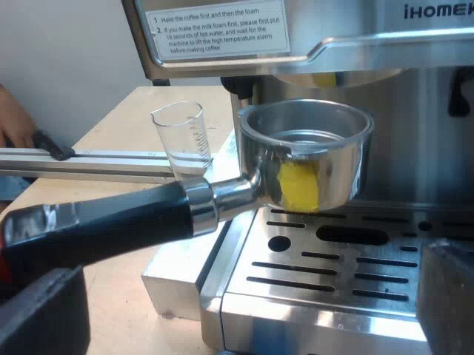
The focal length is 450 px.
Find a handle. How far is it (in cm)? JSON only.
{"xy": [43, 237], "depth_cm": 16.9}
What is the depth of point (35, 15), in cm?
121.6
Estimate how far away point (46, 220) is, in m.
0.176
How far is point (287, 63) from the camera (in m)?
0.217
